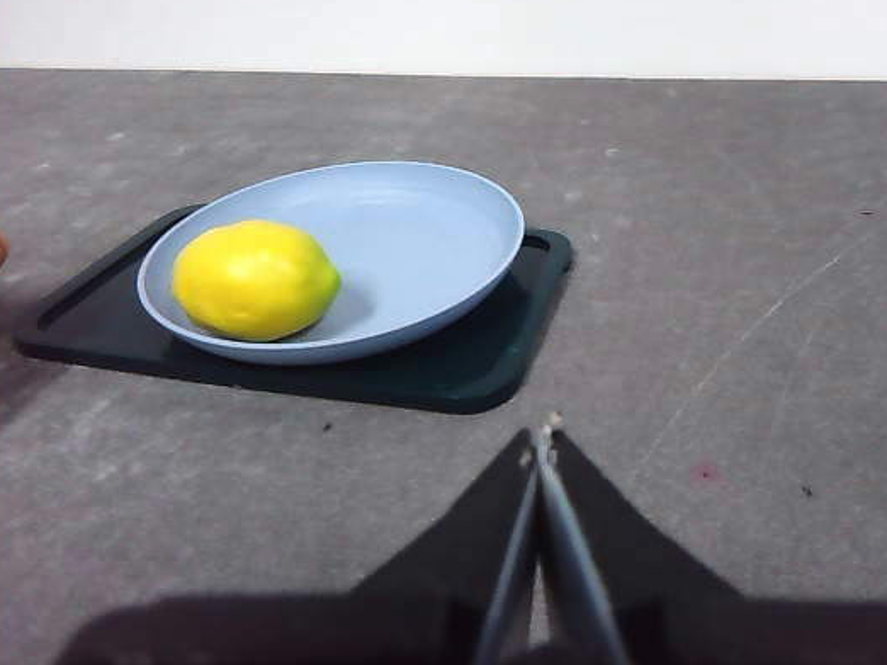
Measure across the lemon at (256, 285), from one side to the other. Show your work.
Physical span ≈ 5.6 cm
Opposite edges: (256, 220), (256, 341)
Span in pixels = 341 − 220 = 121 px
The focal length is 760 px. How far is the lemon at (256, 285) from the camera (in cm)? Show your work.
Distance = focal length × physical span / span in pixels = 760 × 5.6 / 121 = 35.2 cm
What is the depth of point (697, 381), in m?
0.344
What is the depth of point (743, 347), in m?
0.365
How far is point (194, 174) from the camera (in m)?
0.573
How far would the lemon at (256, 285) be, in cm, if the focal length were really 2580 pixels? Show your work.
Distance = focal length × physical span / span in pixels = 2580 × 5.6 / 121 = 119.4 cm
